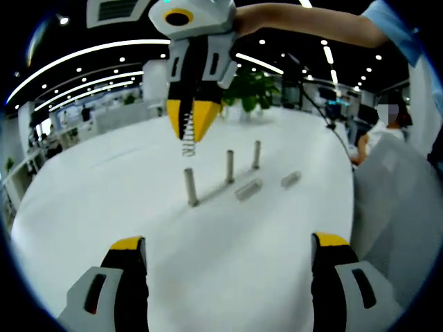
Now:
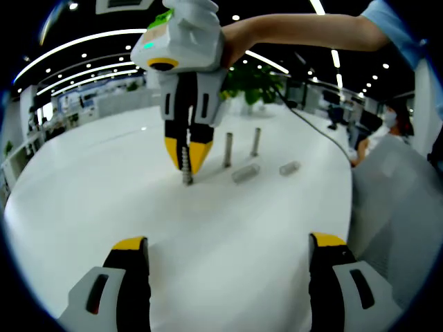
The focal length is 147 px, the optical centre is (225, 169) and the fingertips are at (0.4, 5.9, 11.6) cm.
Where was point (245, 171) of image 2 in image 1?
[248, 187]
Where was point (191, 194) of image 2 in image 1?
[195, 214]
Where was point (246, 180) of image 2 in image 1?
[249, 196]
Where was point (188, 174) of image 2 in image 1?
[192, 197]
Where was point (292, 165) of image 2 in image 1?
[293, 175]
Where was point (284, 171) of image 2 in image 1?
[286, 182]
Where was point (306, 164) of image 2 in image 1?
[307, 171]
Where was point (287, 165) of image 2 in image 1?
[289, 176]
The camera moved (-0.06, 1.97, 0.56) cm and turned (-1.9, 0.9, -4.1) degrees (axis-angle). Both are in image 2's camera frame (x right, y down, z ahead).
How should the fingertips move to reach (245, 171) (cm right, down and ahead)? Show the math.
Same point in image 1: (248, 187)
Lens distortion: small
Without the rotation = (248, 187) rotated by (1.9, -0.9, 4.1) degrees = (244, 184)
Shift in y = 184 - 171 = 13 px
Pixels from centre = 184 - 169 = 15 px
Depth = (focal length * move down - pixels from centre * move ahead) / shift = (147 * 1.97 - 15 * 0.56) / 13 = (289.59 - 8.4) / 13 = 281.19 / 13 = 21.6 cm
Right of the camera = (x - centre x) * depth / focal length = (245 - 225) * 21.6 / 147 = 2.9 cm
Down from the camera = (y - centre y) * depth / focal length = (171 - 169) * 21.6 / 147 = 0.3 cm
Offset = (right, down, depth) - fingertips = (2.9, 0.3, 21.6) - (0.4, 5.9, 11.6) = (2.5, -5.6, 10.0) cm
Would the fingertips close on that exact spot? no
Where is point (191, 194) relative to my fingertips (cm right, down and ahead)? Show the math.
Same point in image 1: (195, 214)
Lens distortion: too large to triangulate
Depth by eye ~ 18.7 cm
Right of the camera ~ -4.5 cm
Down from the camera ~ 3.2 cm
Offset = (right, down, depth) - fingertips = (-4.5, 3.2, 18.7) - (0.4, 5.9, 11.6) = (-4.9, -2.7, 7.1) cm
Would the fingertips close on that exact spot? no
